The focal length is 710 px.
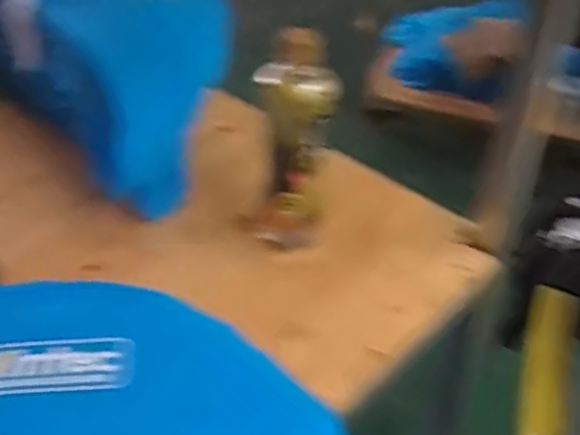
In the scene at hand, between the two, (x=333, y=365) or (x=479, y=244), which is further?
(x=479, y=244)

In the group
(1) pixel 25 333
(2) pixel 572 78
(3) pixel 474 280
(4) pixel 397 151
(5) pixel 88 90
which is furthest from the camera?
(4) pixel 397 151

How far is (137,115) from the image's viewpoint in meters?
0.781

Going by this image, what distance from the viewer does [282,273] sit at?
2.249ft

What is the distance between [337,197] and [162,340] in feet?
0.874

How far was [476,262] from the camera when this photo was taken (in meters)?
0.714

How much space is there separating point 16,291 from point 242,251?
21.0 cm

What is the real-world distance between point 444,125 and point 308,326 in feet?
6.447

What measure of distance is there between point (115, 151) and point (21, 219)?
126mm

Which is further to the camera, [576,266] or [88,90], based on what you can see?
[576,266]

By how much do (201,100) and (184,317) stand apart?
13.13 inches

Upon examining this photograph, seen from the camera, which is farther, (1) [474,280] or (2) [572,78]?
(2) [572,78]

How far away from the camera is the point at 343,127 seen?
2456 mm

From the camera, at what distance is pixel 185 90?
2.631 feet

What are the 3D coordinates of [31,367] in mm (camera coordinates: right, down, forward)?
(-202, 117, 554)

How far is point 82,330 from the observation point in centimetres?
58.1

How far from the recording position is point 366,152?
8.297 feet

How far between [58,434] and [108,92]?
388 millimetres

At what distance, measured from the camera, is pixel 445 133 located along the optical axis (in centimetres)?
250.3

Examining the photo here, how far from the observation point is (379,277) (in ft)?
2.282

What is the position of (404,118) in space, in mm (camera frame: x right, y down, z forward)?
(405, -350, 2489)

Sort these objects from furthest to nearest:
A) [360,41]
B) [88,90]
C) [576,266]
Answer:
[360,41] → [576,266] → [88,90]

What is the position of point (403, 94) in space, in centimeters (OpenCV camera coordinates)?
(42.5, -46.1, 263.3)
